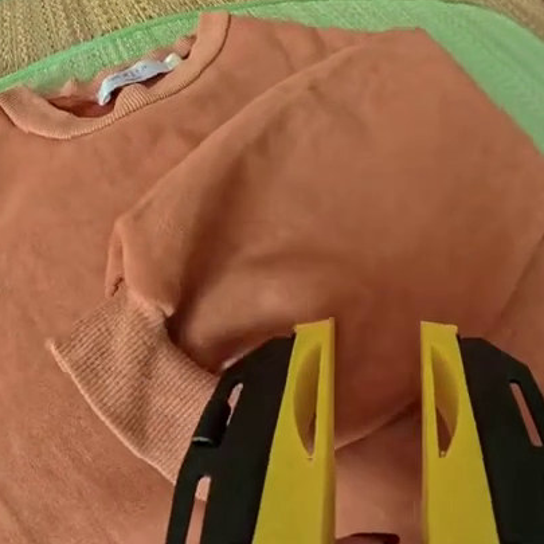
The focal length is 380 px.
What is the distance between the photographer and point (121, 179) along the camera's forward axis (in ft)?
0.79

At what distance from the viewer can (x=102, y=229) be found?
22.5 centimetres

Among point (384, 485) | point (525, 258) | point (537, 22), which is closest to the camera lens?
point (384, 485)

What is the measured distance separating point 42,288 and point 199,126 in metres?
0.15

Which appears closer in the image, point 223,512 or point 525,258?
point 223,512

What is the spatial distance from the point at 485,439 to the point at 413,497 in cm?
11.4

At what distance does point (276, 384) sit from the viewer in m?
0.10

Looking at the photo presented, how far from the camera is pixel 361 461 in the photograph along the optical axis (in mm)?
163

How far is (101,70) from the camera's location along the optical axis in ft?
1.02

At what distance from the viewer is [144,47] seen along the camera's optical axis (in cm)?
33.0

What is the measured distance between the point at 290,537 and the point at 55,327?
18.6 cm

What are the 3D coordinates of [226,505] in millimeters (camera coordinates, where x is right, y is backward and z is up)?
(-12, -67, -46)

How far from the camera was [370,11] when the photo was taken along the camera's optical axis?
42.2cm

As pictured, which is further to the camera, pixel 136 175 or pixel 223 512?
pixel 136 175

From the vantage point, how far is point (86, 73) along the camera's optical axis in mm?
310

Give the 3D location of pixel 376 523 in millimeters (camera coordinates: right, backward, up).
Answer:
(45, -150, -121)

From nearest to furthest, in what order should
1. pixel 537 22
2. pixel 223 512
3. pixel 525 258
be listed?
pixel 223 512 → pixel 525 258 → pixel 537 22

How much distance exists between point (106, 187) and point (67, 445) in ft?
0.50

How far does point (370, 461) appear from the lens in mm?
164

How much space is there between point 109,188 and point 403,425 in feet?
0.74

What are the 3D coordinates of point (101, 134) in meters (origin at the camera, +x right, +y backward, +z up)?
(-0.124, -0.256, 0.098)

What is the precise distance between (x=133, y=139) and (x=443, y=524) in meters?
0.28
